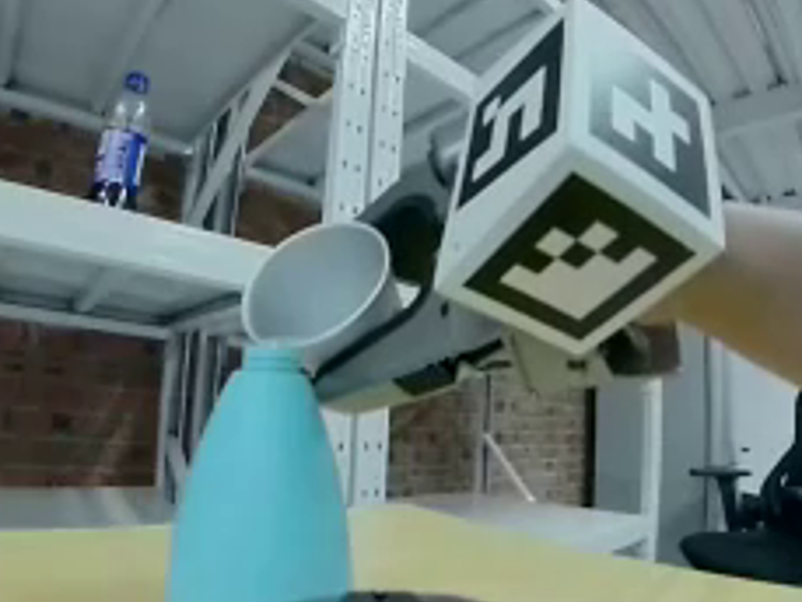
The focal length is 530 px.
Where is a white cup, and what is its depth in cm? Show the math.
Pixel: (323, 288)
Edge pixels: (251, 336), (386, 248)
Span in the image = √((386 - 251)² + (336 - 248)²) = 161 px
Actual span ≈ 8.0 cm
Depth = focal length × actual span / span in the image = 530 × 8.0 / 161 = 26.3 cm
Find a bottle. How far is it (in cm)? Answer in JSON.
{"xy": [120, 152], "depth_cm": 59.0}
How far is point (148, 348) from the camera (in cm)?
110.5
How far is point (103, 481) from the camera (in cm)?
101.9
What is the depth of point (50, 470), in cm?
95.0
